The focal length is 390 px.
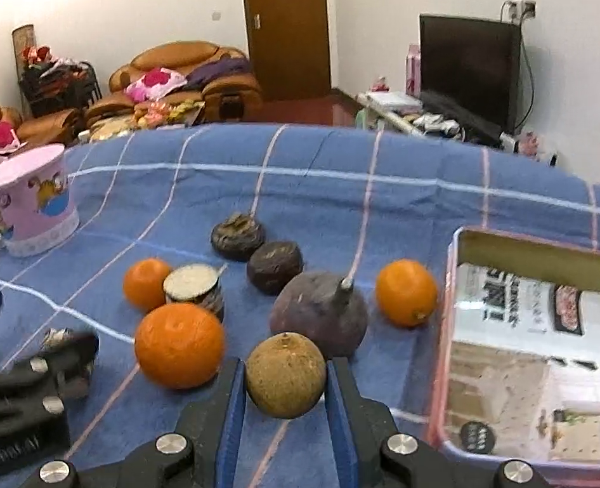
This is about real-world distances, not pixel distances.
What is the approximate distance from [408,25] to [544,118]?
140.2 cm

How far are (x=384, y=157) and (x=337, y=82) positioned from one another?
4.29 m

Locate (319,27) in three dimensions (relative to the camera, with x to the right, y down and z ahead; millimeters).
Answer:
(238, -2410, 3864)

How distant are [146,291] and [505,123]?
150.1 centimetres

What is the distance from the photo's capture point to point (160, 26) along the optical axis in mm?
3513

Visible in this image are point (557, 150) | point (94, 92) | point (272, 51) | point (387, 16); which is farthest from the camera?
point (272, 51)

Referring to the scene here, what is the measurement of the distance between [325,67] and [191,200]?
428.1cm

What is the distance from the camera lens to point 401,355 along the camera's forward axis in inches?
7.87

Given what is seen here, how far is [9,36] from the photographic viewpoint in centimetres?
301.3

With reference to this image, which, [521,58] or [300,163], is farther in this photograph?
[521,58]

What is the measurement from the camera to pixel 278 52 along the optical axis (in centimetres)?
392.4

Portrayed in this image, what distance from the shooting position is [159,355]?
17.0cm

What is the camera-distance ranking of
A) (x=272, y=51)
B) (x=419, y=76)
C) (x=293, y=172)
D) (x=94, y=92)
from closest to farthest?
1. (x=293, y=172)
2. (x=419, y=76)
3. (x=94, y=92)
4. (x=272, y=51)

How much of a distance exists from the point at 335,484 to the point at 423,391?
6.6 cm

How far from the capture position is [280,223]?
0.991 ft

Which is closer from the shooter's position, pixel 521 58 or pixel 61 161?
pixel 61 161

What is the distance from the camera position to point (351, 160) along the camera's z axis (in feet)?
0.99

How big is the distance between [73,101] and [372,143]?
12.917ft

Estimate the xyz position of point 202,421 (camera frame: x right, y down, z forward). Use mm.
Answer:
(-23, 42, 84)

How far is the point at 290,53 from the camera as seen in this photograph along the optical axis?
3959mm

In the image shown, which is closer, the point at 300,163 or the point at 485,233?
the point at 485,233

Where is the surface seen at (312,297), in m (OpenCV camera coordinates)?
(0.006, 0.025, 0.181)

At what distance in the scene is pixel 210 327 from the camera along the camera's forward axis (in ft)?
0.61
